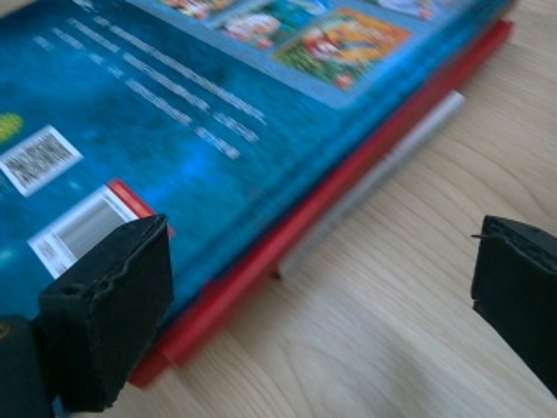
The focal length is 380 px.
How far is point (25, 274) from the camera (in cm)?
12.1
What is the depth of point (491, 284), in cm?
8.3
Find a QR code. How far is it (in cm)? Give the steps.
Location: (39, 159)
Edges: (9, 179), (66, 140)
Size in pixels = sqrt((66 - 9)**2 + (179 - 140)**2) = 69 px
Actual size ~ 2.5 cm
Depth = focal length * actual size / size in pixels = 380 * 2.5 / 69 = 13.8 cm
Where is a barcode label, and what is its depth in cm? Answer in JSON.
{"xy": [80, 229], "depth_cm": 12.8}
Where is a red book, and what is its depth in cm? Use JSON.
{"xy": [355, 180], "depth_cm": 15.7}
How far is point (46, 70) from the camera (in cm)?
18.2
